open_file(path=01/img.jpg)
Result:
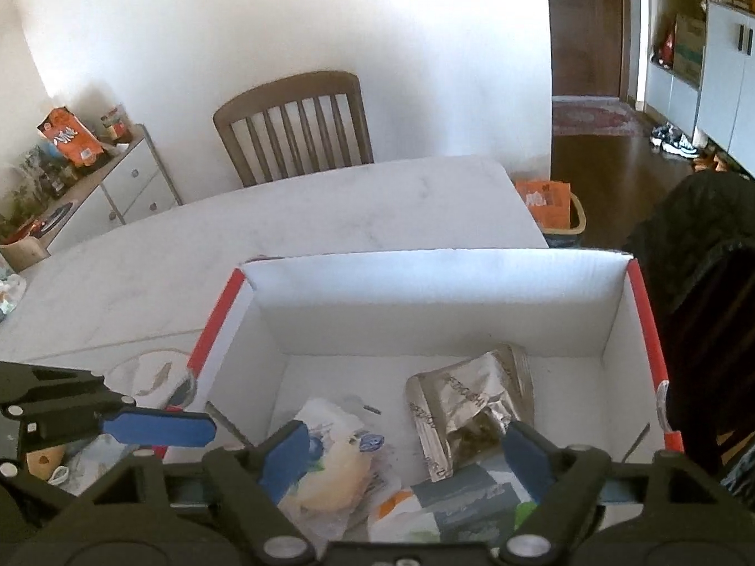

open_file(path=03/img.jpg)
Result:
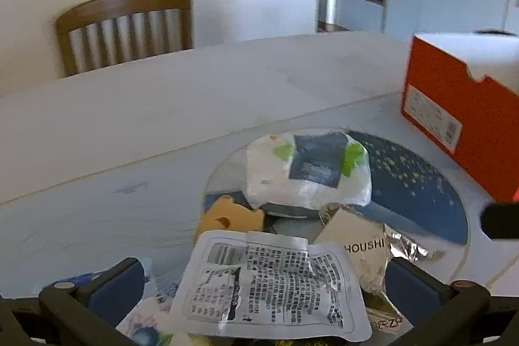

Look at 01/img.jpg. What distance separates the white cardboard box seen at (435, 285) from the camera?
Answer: 28.1 cm
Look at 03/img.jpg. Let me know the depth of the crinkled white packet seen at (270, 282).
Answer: 20.8 cm
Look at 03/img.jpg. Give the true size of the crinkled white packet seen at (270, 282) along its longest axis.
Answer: 10.9 cm
